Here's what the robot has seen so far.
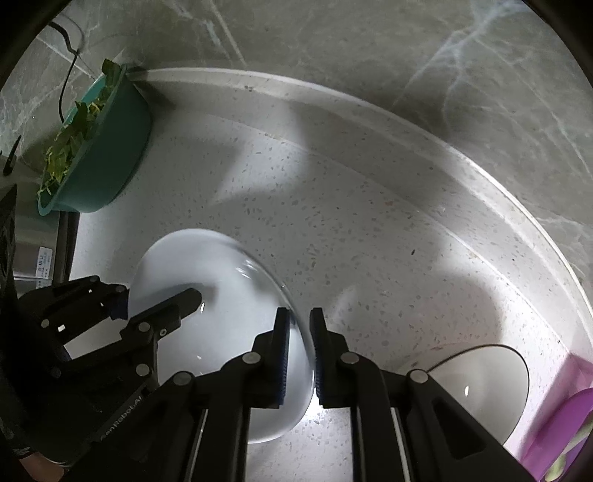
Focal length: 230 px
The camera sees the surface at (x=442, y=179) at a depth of 10.6 cm.
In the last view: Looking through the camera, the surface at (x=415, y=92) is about 7.9 cm away.
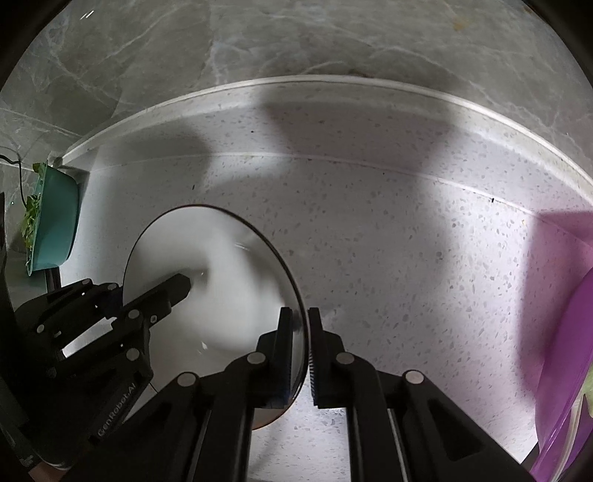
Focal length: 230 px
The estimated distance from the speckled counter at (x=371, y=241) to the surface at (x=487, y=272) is 8.4 cm.
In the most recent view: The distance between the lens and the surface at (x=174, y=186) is 17.2 cm.
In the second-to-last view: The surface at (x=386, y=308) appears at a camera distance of 14.9 cm.
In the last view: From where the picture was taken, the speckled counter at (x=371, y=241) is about 12.9 cm away.
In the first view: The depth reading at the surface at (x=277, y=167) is 17.3 cm.
